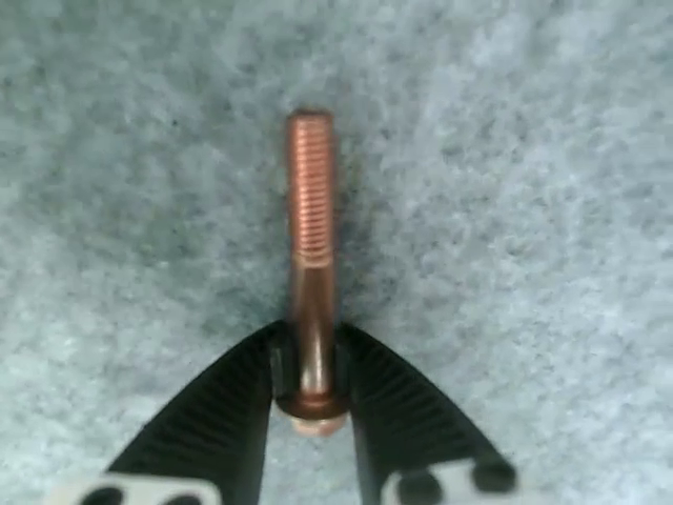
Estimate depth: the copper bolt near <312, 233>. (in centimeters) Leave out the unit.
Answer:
9.9
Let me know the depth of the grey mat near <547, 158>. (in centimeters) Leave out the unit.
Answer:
10.4
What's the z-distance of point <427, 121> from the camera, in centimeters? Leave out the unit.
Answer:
9.9
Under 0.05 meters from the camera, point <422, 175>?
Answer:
no
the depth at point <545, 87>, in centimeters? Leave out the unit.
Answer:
9.7
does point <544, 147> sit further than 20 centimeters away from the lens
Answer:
no
